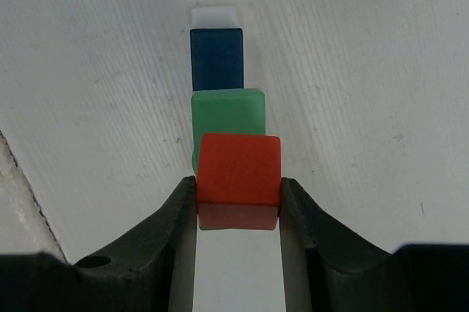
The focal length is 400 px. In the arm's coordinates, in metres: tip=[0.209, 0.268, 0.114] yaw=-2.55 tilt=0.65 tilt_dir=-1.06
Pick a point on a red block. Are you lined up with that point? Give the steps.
Red block: at (239, 178)
Going straight down, the gripper lands at: (242, 176)
Offset right in the picture ≈ -0.001 m
Offset up in the picture ≈ 0.002 m
Picture right, in the arm's axes = (cos(yaw), sin(yaw)) = (cos(-2.55), sin(-2.55)) = (-0.830, -0.558)
Picture up, in the arm's axes = (-sin(yaw), cos(yaw)) = (0.558, -0.830)
Move = offset right × picture right + offset up × picture up = -0.001 × (-0.830, -0.558) + 0.002 × (0.558, -0.830) = (0.002, -0.001) m
Target = tip + move = (0.209, 0.268) + (0.002, -0.001) = (0.211, 0.267) m
Length of the move = √(0.002² + (-0.001)²) = 0.002 m
Lined up (within 0.02 m)? 0.002 < 0.02, so yes
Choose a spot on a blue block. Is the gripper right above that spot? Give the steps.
Blue block: at (216, 48)
Going straight down, the gripper lands at: (242, 176)
Offset right in the picture ≈ -0.010 m
Offset up in the picture ≈ 0.045 m
Picture right, in the arm's axes = (cos(yaw), sin(yaw)) = (cos(-2.55), sin(-2.55)) = (-0.830, -0.558)
Picture up, in the arm's axes = (-sin(yaw), cos(yaw)) = (0.558, -0.830)
Move = offset right × picture right + offset up × picture up = -0.010 × (-0.830, -0.558) + 0.045 × (0.558, -0.830) = (0.033, -0.032) m
Target = tip + move = (0.209, 0.268) + (0.033, -0.032) = (0.242, 0.236) m
Length of the move = √(0.033² + (-0.032)²) = 0.046 m
Lined up (within 0.02 m)? 0.046 ≥ 0.02, so no
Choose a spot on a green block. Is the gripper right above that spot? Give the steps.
Green block: at (219, 110)
Going straight down, the gripper lands at: (242, 176)
Offset right in the picture ≈ -0.008 m
Offset up in the picture ≈ 0.024 m
Picture right, in the arm's axes = (cos(yaw), sin(yaw)) = (cos(-2.55), sin(-2.55)) = (-0.830, -0.558)
Picture up, in the arm's axes = (-sin(yaw), cos(yaw)) = (0.558, -0.830)
Move = offset right × picture right + offset up × picture up = -0.008 × (-0.830, -0.558) + 0.024 × (0.558, -0.830) = (0.020, -0.015) m
Target = tip + move = (0.209, 0.268) + (0.020, -0.015) = (0.229, 0.253) m
Length of the move = √(0.020² + (-0.015)²) = 0.025 m
Lined up (within 0.02 m)? 0.025 ≥ 0.02, so no
